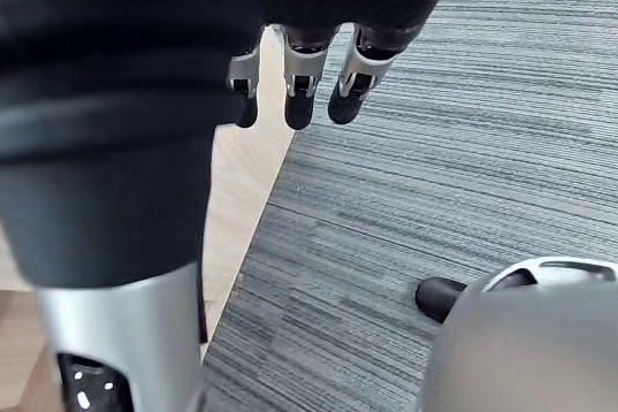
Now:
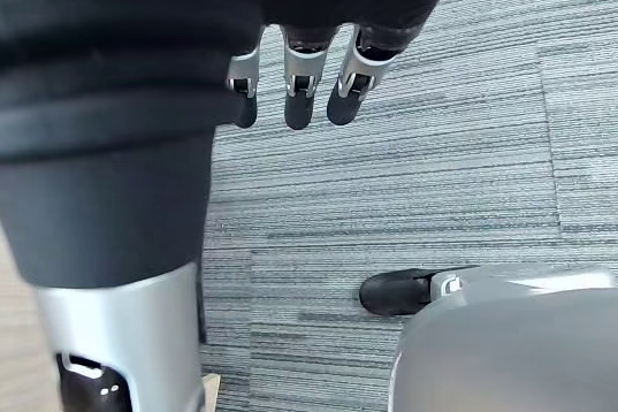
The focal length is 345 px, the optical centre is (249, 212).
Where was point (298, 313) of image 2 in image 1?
[341, 296]
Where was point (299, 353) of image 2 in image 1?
[328, 333]
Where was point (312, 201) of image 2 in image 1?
[397, 195]
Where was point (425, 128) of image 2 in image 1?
[556, 158]
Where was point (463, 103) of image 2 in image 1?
[612, 144]
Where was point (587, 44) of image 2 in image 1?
out of view
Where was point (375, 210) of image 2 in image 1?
[463, 226]
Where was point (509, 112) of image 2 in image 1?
out of view
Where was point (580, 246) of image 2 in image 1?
out of view
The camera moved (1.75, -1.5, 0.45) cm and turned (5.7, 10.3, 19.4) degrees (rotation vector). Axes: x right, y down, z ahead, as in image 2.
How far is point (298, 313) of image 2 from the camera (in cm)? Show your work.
Match in image 1: (341, 296)
Lens distortion: small
Corrected for the turn = (341, 296) rotated by (-5.7, -10.3, -19.4) degrees = (307, 304)
Shift in x = 307 - 298 = 9 px, too small to triangulate
Depth: about 58.9 cm
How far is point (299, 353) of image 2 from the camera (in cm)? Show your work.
Match in image 1: (328, 333)
Lens distortion: small
Corrected for the turn = (328, 333) rotated by (-5.7, -10.3, -19.4) degrees = (309, 344)
Shift in x = 309 - 299 = 10 px
Pixels from centre = 309 - 249 = 60 px
Depth = (focal length * move right - pixels from centre * move ahead) / shift = (345 * 1.75 - 60 * 0.45) / 10 = (603.75 - 27) / 10 = 576.75 / 10 = 57.7 cm
